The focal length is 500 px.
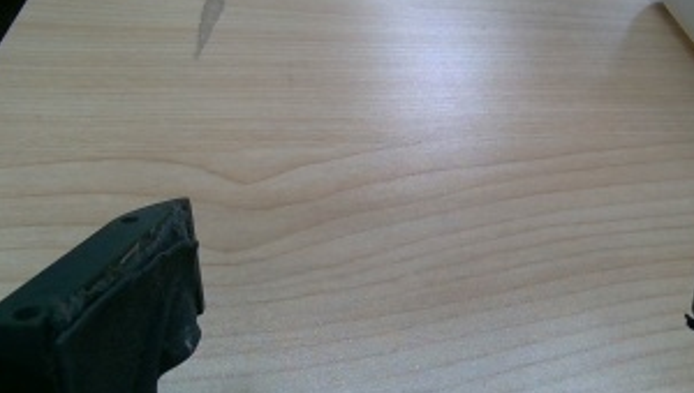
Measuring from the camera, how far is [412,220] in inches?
5.83

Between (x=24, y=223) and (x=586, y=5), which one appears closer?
(x=24, y=223)

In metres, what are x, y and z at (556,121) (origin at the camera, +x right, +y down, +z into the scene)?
(0.078, -0.028, 0.181)

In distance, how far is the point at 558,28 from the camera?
8.90 inches

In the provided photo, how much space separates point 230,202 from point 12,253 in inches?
2.19

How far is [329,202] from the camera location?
0.152 m

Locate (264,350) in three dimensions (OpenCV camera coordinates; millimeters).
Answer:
(-19, 37, 121)

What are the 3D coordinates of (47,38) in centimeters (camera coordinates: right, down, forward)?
(-11.4, -6.1, 20.5)

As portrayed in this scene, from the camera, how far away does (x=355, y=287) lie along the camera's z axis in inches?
5.21

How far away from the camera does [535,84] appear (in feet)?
0.643

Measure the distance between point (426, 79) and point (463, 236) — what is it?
0.077 m

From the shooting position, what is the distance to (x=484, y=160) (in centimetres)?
16.6

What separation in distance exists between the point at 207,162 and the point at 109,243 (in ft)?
0.302

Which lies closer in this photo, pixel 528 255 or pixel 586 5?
pixel 528 255

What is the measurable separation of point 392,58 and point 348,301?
113mm

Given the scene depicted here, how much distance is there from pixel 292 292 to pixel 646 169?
5.02 inches

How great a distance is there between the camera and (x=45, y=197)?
15.1 centimetres

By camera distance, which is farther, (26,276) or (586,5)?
(586,5)

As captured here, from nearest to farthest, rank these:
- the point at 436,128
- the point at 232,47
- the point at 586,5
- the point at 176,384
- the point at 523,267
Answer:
the point at 176,384
the point at 523,267
the point at 436,128
the point at 232,47
the point at 586,5

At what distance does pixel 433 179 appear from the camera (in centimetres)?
15.9

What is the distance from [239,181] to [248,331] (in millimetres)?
51

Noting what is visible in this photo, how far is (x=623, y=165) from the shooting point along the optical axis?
0.166 metres

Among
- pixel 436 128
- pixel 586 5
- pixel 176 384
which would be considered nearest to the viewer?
pixel 176 384
